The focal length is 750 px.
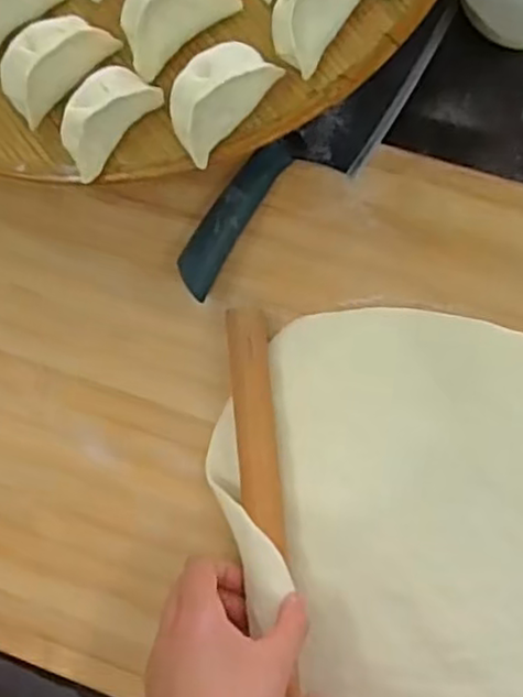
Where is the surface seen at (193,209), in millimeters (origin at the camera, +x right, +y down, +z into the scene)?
(-47, -96, 524)

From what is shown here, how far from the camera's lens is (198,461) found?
0.503 m

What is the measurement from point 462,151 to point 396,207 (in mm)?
66

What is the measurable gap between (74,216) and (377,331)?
0.226 metres

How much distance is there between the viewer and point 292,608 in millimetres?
454

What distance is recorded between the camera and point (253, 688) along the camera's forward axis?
40.1 centimetres

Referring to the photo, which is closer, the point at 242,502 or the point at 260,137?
the point at 260,137

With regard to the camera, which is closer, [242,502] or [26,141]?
[26,141]

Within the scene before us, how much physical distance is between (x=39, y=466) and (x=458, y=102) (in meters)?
0.385

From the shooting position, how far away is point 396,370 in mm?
483

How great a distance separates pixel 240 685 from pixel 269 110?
31.2cm

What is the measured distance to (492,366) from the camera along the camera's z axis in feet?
1.535

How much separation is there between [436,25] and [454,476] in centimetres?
31.3

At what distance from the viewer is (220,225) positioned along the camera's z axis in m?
0.500

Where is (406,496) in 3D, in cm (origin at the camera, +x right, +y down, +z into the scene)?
(9.3, 9.5, 47.8)

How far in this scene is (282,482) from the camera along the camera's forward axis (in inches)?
19.68

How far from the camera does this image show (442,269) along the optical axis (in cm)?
50.0

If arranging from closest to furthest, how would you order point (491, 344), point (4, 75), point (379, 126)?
point (4, 75)
point (491, 344)
point (379, 126)

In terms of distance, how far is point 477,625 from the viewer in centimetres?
47.2

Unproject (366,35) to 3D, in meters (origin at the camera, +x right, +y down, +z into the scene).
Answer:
(0.057, -0.171, 0.414)

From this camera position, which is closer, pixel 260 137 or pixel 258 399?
pixel 260 137

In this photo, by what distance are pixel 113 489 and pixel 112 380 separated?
75 mm

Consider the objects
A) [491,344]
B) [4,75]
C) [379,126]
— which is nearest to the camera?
[4,75]
